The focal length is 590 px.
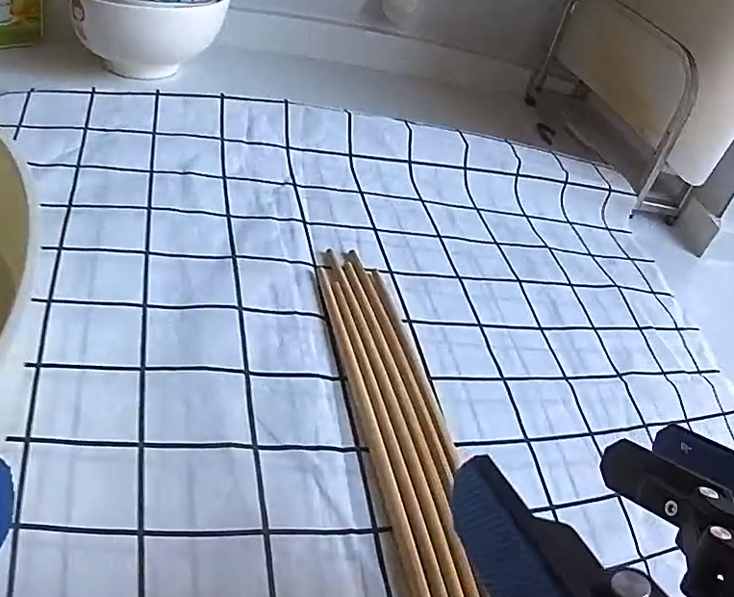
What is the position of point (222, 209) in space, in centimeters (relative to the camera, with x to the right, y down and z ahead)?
(-8.5, -5.3, 34.0)

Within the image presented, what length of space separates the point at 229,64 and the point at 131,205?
0.246 m

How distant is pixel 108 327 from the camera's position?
0.252 meters

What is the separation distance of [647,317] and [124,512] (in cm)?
36.9

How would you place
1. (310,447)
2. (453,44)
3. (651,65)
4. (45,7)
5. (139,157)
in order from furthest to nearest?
(453,44) → (651,65) → (45,7) → (139,157) → (310,447)

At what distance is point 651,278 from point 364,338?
0.936 ft

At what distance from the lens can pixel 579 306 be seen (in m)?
0.386

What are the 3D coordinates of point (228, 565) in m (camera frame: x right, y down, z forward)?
(-0.047, 0.098, 0.195)

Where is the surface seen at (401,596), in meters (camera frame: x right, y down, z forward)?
(0.018, 0.115, 0.209)

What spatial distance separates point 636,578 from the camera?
0.076 meters

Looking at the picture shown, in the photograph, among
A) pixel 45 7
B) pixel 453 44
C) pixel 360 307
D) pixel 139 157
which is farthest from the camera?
pixel 453 44

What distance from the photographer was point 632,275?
0.439m

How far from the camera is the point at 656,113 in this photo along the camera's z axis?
486 mm

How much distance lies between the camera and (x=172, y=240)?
1.007 feet

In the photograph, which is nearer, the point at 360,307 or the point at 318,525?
the point at 318,525

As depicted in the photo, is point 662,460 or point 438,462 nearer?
point 662,460

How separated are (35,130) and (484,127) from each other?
41.4 centimetres

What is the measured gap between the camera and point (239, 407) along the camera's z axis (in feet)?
0.807

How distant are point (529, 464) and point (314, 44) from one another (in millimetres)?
454

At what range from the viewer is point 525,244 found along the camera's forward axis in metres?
0.419

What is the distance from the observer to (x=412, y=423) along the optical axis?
266 mm

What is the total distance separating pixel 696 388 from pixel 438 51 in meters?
0.423

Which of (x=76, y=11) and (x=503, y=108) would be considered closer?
(x=76, y=11)
